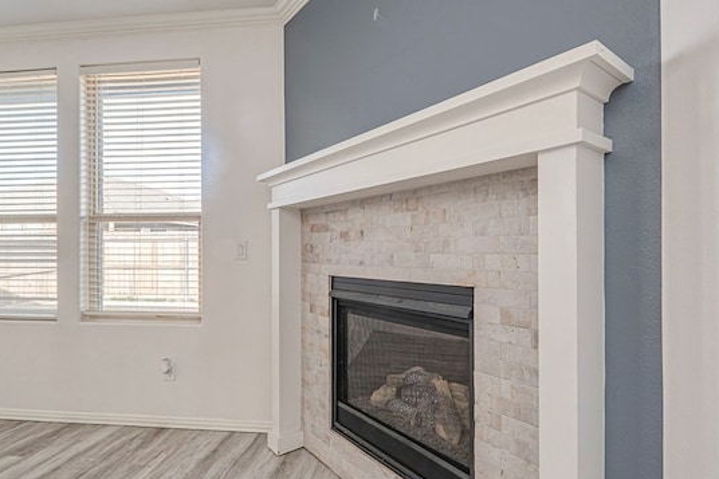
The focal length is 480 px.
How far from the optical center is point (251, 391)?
9.70ft

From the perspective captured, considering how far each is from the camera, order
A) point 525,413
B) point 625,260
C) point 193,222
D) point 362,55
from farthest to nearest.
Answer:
point 193,222, point 362,55, point 525,413, point 625,260

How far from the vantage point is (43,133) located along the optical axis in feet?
10.6

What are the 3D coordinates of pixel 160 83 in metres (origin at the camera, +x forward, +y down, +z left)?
(3.14, -1.00, 1.28)

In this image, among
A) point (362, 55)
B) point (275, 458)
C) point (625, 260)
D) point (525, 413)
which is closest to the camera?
point (625, 260)

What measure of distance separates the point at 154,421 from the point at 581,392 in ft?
9.11

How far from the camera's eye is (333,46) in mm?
2414

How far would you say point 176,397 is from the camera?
3032 mm

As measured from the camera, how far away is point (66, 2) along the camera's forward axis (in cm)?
290

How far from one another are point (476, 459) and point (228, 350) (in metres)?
1.87

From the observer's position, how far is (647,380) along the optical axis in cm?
108

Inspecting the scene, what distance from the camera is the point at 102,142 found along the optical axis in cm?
318

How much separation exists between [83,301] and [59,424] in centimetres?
81

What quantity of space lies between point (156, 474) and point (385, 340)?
4.48 feet

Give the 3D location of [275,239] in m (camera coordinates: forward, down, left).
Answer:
(2.67, 0.00, 0.46)

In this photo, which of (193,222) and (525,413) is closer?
(525,413)

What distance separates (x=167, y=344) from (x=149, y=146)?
1.26 meters

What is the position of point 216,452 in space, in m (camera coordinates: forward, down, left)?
(2.63, 1.17, 0.79)

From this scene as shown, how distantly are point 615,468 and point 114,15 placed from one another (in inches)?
137

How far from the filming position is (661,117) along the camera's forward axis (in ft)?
3.53

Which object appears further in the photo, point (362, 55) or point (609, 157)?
point (362, 55)

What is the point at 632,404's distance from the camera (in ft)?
3.62

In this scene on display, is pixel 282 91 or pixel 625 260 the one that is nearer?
pixel 625 260
